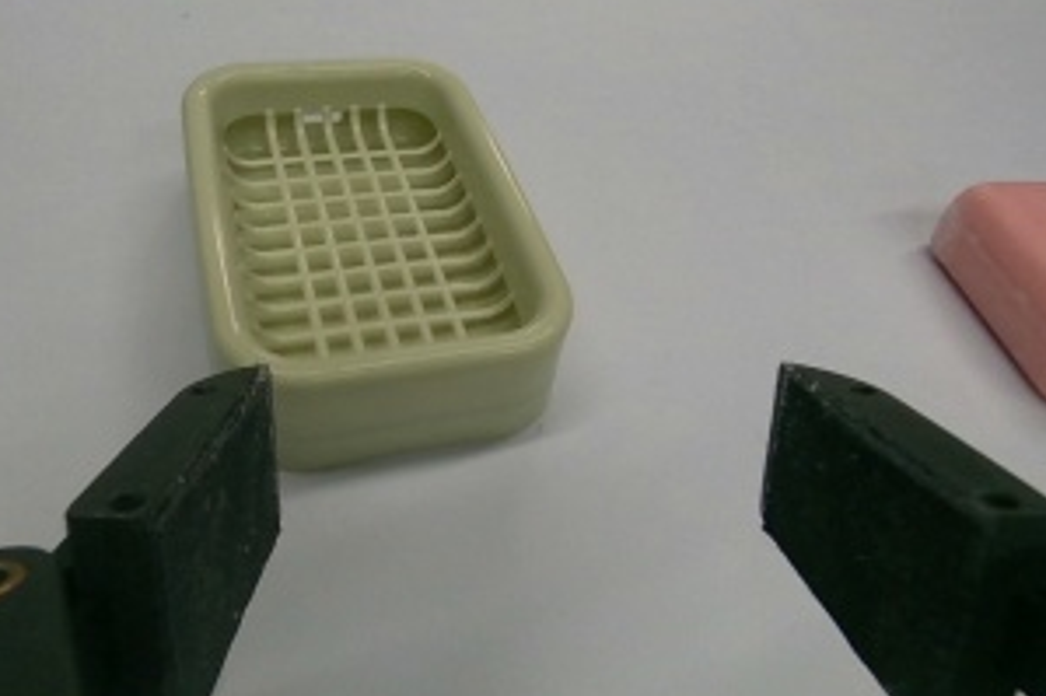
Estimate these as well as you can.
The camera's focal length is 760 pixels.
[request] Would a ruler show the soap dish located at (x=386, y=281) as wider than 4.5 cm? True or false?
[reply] True.
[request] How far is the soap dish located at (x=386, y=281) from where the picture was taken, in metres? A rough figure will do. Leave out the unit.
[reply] 0.21
